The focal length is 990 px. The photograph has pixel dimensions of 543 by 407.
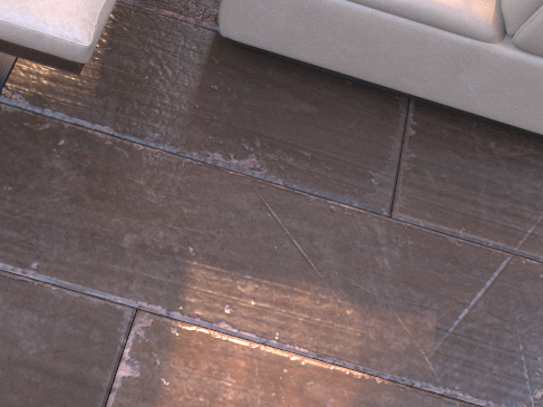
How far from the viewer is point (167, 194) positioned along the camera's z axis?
5.85ft

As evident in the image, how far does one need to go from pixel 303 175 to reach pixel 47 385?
61 centimetres

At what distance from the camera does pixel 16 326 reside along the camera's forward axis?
160 cm

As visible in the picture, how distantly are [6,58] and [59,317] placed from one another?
1.75 ft

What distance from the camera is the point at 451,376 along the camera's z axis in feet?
5.62

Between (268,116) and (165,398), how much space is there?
61cm

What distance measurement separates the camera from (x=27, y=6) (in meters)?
1.44

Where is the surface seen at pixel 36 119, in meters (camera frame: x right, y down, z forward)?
(-0.43, -0.15, 1.81)

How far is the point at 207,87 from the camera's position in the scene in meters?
1.93

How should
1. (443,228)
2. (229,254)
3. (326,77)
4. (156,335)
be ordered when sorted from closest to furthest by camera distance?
(156,335) < (229,254) < (443,228) < (326,77)

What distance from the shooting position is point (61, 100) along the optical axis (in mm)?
1842

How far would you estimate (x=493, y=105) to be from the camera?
193 centimetres

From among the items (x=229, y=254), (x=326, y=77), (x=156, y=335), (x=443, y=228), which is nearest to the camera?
(x=156, y=335)

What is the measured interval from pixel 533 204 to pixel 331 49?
0.50 meters

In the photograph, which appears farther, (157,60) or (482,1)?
(157,60)

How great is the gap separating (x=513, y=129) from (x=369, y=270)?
0.48m

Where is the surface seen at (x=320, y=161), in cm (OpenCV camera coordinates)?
(9, -8, 189)

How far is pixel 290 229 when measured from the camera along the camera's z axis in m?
1.80

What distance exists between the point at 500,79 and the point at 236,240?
1.93 feet

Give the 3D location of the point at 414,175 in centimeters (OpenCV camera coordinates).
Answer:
(28, -5, 192)

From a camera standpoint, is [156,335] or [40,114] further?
[40,114]

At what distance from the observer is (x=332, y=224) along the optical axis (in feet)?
5.98
